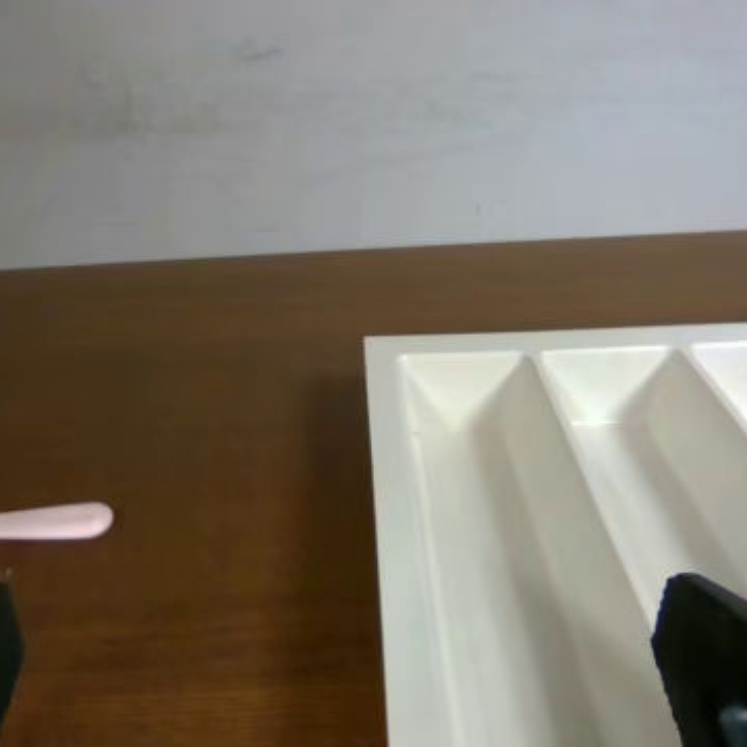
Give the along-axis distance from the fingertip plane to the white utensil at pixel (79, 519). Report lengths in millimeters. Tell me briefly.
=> Approx. 203 mm.
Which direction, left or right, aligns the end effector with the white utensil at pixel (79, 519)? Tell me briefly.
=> I'd say left.
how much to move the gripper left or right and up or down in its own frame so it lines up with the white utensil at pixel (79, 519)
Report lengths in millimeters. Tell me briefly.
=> The gripper should go 134 mm left and 144 mm down.
